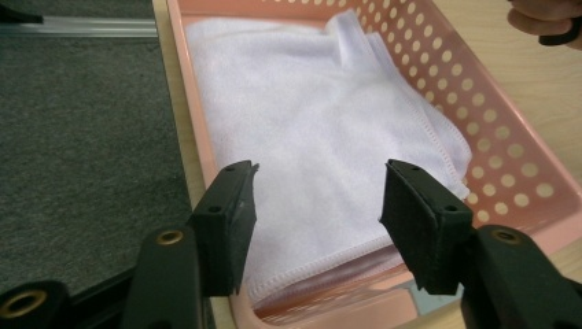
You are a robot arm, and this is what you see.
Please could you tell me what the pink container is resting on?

It is resting on a light wood-look surface.

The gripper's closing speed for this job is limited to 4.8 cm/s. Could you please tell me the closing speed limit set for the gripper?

4.8 cm/s

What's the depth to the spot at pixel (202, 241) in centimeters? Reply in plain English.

About 7.1 cm.

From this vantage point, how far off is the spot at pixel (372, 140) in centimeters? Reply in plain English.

The camera is 21.3 cm from the spot at pixel (372, 140).

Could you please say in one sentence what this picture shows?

A black two-fingered gripper is held over a pink plastic basket containing folded white cloth.

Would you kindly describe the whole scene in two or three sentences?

A pink basket with round holes in its side sits on a light wood-look surface, with folded, pale white cloth inside it. The two black fingers of a gripper reach in from the bottom of the view. Dark grey carpet is visible on the left, and part of a hand holding something black appears at the top right.

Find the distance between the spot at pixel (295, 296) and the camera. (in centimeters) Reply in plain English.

Looks like 16.0 cm.

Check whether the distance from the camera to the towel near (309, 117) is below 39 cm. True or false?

true

